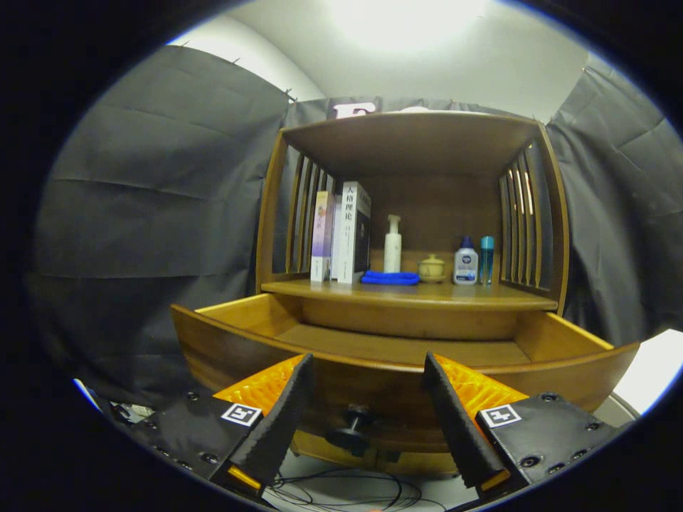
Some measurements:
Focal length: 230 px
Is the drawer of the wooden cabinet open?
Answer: Yes, the drawer of the wooden cabinet is open.
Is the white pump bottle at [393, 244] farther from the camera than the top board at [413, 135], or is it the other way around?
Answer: white pump bottle
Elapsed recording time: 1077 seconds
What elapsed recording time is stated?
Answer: The stated elapsed recording time is 1077 seconds.
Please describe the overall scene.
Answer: A two-fingered gripper with orange and black parts faces a wooden cabinet whose drawer has been pulled out. The shelf above the drawer holds books, several bottles, a small lidded jar and a folded blue cloth. Dark fabric hangs around the area, and cables lie on the floor below.
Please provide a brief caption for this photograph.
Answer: Gripper facing an open-drawer wooden cabinet
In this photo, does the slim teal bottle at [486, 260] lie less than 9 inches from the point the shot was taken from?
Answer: Nope.
